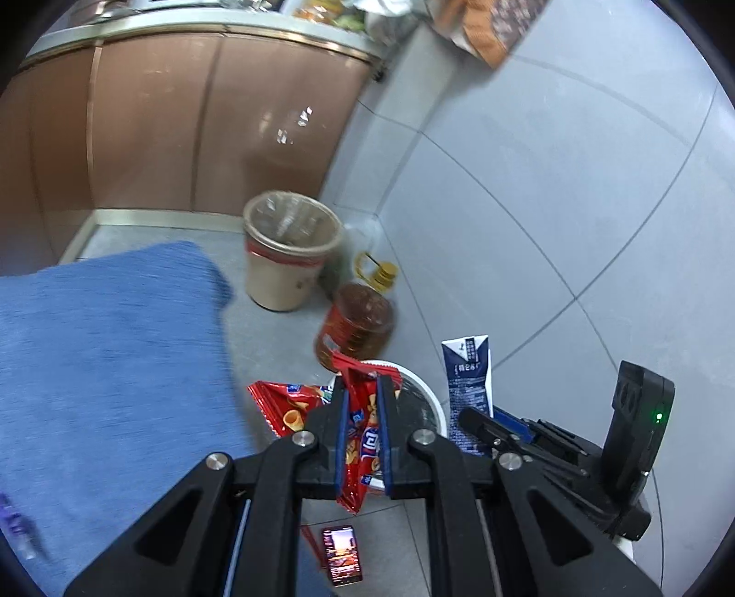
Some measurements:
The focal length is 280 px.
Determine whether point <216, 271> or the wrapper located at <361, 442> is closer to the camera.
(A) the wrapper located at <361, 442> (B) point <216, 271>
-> A
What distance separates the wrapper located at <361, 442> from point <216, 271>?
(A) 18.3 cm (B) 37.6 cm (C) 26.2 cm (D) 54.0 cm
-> C
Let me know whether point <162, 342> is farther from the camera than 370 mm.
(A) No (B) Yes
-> A
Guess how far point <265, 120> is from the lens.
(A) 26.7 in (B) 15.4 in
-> A
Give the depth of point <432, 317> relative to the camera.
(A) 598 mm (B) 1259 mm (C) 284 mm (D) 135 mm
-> A
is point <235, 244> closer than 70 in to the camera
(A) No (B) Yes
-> B
